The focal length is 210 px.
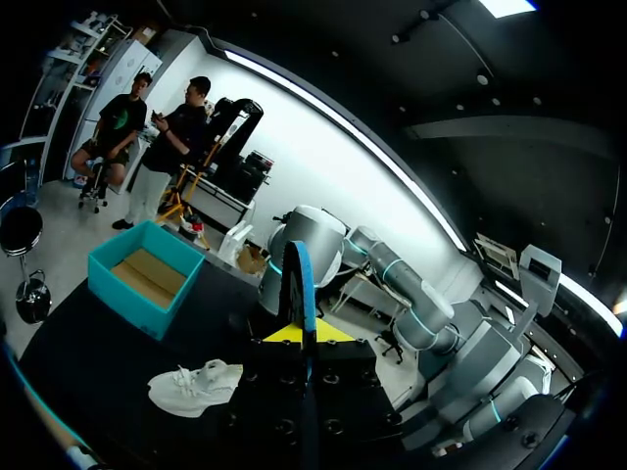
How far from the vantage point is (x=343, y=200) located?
329.0cm

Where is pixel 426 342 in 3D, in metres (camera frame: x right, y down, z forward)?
(0.334, 0.298, 0.482)

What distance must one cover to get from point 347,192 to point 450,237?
105.59 inches

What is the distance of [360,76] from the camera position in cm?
231.2

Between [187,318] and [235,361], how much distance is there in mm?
219

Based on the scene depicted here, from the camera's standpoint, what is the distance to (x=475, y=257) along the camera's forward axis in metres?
3.53

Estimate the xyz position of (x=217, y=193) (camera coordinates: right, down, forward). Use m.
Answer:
(-1.484, -0.727, 2.943)

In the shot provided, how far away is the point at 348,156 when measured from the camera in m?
3.07

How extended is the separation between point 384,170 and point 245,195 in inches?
89.80

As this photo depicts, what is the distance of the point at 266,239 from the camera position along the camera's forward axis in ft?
10.89

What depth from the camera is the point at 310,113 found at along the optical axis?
2751mm

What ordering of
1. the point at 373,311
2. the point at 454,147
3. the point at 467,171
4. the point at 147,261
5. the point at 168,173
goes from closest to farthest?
1. the point at 147,261
2. the point at 168,173
3. the point at 454,147
4. the point at 467,171
5. the point at 373,311

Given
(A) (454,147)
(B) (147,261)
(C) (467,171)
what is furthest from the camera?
(C) (467,171)

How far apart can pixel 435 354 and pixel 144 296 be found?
1.07m

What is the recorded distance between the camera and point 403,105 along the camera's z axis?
241.0cm

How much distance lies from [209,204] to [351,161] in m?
2.37

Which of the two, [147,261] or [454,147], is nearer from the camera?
[147,261]

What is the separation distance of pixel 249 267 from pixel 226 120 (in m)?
1.81

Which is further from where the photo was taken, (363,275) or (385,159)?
(363,275)

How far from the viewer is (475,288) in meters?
3.95

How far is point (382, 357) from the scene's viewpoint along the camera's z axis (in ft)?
8.83

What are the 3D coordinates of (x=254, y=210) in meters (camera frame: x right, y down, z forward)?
(-0.898, -0.464, 3.117)
